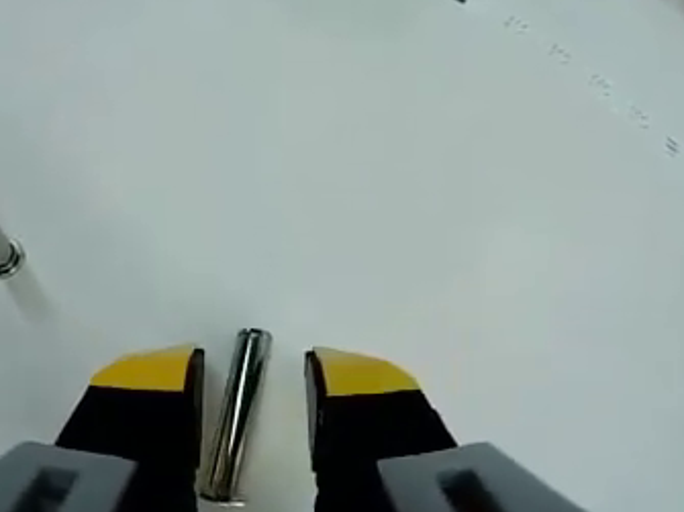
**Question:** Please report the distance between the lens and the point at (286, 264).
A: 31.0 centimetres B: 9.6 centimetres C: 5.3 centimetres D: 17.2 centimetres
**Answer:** D

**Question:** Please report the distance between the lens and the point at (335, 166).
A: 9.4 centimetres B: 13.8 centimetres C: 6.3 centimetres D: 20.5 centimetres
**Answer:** D

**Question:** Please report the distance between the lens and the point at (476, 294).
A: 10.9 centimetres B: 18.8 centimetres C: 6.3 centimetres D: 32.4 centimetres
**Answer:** B

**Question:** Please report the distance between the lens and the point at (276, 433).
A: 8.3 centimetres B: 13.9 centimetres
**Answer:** B

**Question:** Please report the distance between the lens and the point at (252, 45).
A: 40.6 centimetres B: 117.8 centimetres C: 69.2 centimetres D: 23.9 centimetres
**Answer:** D

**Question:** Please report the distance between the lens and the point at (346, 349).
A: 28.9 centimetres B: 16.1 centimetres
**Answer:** B

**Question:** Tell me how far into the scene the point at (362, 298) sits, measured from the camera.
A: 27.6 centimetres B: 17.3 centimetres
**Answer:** B

